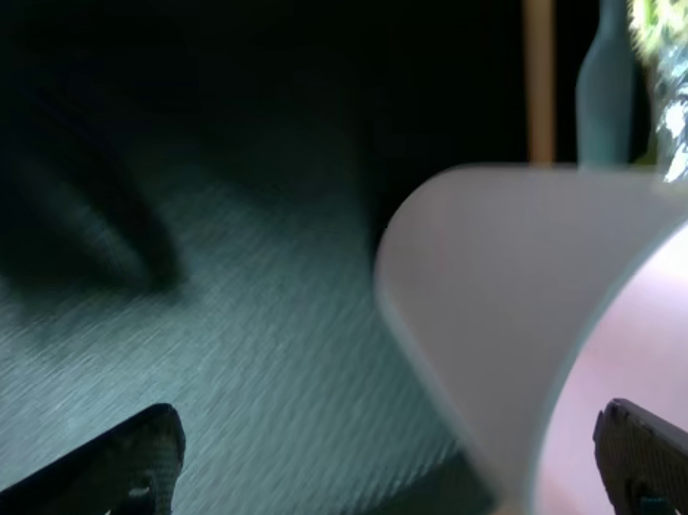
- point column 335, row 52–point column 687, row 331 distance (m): 0.107
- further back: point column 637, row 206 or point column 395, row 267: point column 395, row 267
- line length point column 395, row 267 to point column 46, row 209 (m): 0.079
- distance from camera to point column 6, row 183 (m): 0.104
